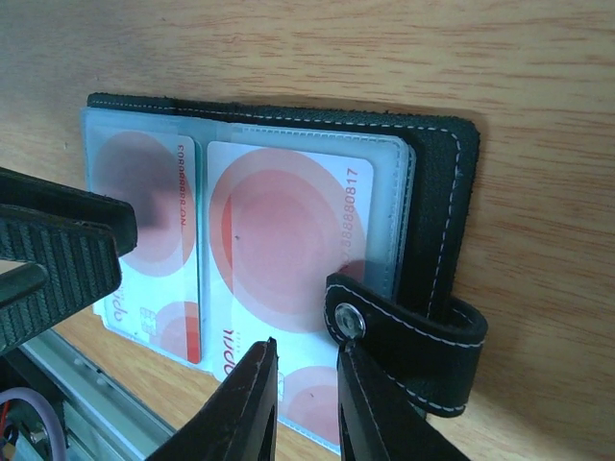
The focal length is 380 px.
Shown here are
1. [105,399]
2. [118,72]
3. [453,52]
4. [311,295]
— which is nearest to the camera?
[453,52]

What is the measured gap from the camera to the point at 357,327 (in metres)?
0.092

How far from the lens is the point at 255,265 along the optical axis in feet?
0.372

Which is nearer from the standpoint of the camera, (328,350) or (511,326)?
(511,326)

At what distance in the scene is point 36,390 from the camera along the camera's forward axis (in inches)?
10.17

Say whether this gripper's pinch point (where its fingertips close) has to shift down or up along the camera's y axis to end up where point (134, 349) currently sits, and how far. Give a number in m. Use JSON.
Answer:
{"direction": "down", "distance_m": 0.028}

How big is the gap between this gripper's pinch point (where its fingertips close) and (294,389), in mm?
26

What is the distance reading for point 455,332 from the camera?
0.255 feet

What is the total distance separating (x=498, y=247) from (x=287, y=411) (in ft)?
0.264

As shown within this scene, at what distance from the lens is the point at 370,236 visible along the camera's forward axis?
0.091 metres

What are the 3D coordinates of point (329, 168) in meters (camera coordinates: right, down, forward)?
(0.006, -0.015, 0.093)

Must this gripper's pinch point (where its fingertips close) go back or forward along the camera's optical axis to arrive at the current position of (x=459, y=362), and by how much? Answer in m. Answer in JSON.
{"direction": "back", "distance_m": 0.017}

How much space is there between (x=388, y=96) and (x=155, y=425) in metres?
0.221

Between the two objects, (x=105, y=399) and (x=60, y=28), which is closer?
(x=60, y=28)

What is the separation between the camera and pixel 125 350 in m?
0.196

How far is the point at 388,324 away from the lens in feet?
0.281

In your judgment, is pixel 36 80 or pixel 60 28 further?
pixel 36 80

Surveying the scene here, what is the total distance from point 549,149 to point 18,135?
10.06 inches

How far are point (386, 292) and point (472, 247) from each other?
0.023 meters

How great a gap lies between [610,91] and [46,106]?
0.223 m

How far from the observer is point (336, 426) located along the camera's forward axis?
0.359ft

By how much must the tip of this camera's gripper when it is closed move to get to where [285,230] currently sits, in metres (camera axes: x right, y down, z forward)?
(-0.006, -0.033, 0.009)

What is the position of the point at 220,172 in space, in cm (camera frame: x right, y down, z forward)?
(-2.5, -1.7, 11.3)

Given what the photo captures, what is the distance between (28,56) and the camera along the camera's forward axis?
0.187 metres

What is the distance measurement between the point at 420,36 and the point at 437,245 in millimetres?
47

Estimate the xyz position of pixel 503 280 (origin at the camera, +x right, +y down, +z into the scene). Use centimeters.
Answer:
(4.5, 1.2, 8.5)

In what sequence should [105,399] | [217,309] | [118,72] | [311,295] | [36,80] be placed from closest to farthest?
[311,295]
[217,309]
[118,72]
[36,80]
[105,399]
